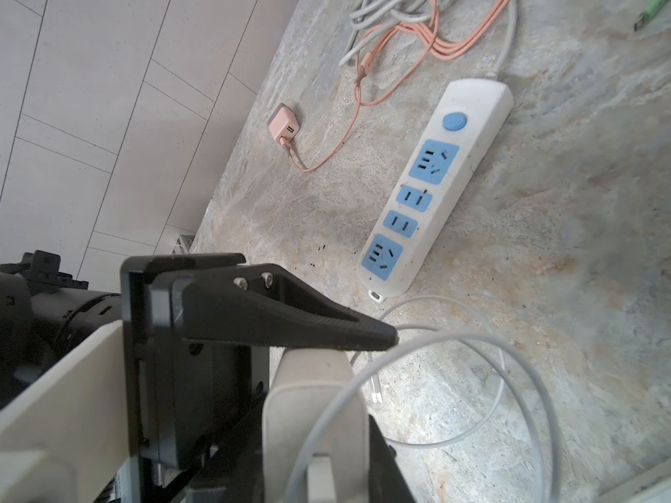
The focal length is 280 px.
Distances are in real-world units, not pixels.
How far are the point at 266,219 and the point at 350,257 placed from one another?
0.625 feet

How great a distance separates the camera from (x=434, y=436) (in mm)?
234

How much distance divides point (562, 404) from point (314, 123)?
1.341 ft

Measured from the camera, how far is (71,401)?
0.244 ft

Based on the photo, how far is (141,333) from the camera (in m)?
0.099

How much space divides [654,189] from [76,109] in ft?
2.391

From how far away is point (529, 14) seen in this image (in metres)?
0.270

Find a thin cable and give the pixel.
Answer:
[453,334]

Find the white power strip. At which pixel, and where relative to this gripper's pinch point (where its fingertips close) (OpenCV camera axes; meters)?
[449,192], offset (0.103, -0.103, 0.161)

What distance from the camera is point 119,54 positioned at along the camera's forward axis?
18.86 inches

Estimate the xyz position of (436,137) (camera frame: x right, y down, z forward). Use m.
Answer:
(0.089, -0.094, 0.266)

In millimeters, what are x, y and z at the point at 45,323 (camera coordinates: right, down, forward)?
(-141, 32, 127)

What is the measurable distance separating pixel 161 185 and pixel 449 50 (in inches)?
22.69

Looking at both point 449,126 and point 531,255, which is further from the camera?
point 449,126

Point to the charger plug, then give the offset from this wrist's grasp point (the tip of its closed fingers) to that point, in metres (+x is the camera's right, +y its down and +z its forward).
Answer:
[314,392], offset (0.001, -0.024, -0.023)

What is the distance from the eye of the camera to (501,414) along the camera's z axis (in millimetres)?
211

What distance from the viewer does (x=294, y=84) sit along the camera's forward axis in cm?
49.3

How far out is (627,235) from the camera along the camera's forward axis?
196 mm

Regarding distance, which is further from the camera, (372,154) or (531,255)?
(372,154)

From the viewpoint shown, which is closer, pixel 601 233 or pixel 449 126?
pixel 601 233
